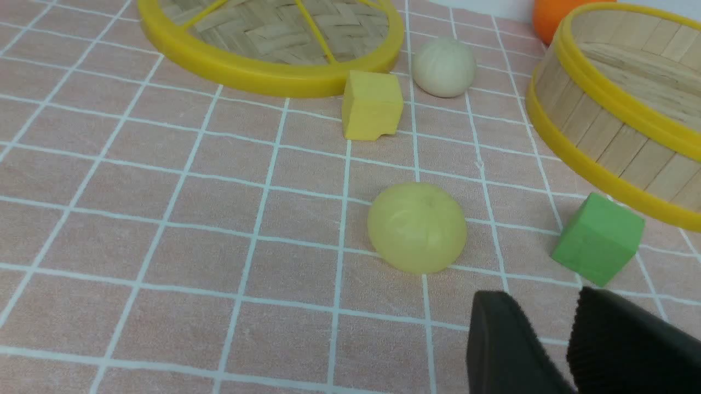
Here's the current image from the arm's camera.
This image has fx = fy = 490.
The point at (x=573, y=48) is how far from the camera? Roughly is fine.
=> around 15 inches
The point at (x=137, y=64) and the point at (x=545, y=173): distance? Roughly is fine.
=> around 13 inches
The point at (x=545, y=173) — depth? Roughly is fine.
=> around 15 inches
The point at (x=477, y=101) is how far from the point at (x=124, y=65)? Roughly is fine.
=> around 11 inches
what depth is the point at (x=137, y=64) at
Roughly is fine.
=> around 15 inches
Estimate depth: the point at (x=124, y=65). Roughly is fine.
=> around 14 inches
